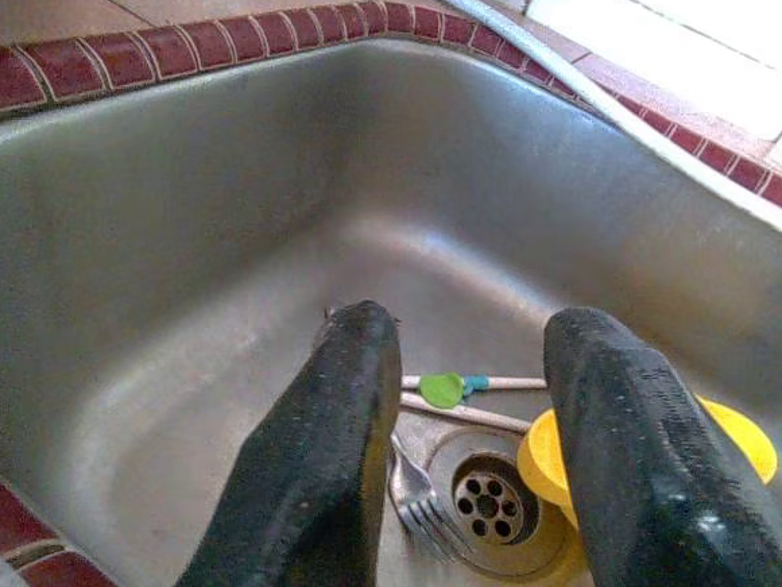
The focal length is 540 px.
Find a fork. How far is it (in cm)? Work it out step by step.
Position in the image: (415, 501)
Edge pixels: (398, 513), (435, 491)
Span in the image = √((435 - 398)² + (513 - 491)²) = 43 px
Real span ≈ 2.3 cm
Depth = focal length · real span / span in the image = 540 · 2.3 / 43 = 28.9 cm
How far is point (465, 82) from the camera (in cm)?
32.3
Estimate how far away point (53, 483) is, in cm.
23.8
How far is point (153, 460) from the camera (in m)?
0.257
